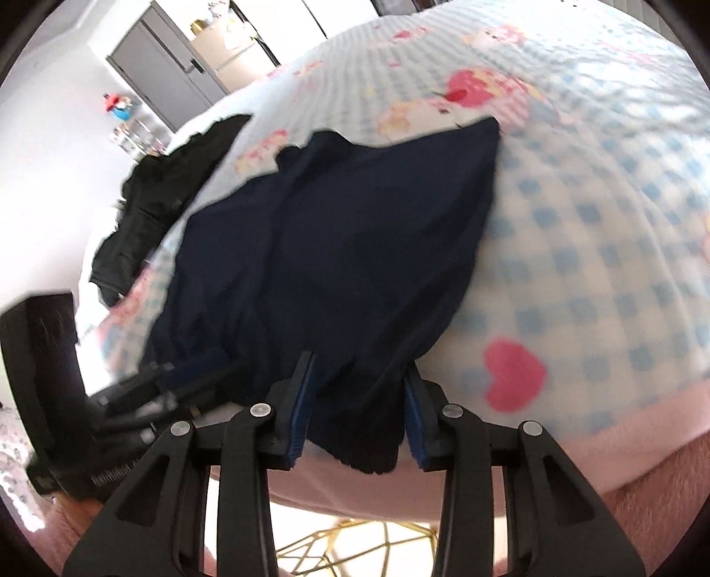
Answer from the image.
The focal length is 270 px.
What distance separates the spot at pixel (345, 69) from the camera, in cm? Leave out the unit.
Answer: 48.3
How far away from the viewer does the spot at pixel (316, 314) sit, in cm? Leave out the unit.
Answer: 16.3
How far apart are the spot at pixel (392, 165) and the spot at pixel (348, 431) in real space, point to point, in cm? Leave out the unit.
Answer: 19.4
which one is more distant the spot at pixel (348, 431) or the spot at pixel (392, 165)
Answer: spot at pixel (392, 165)
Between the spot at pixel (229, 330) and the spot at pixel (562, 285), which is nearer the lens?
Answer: spot at pixel (562, 285)
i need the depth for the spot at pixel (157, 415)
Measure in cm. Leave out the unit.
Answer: 9.3
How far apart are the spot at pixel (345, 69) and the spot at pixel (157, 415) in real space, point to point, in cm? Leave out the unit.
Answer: 69.5
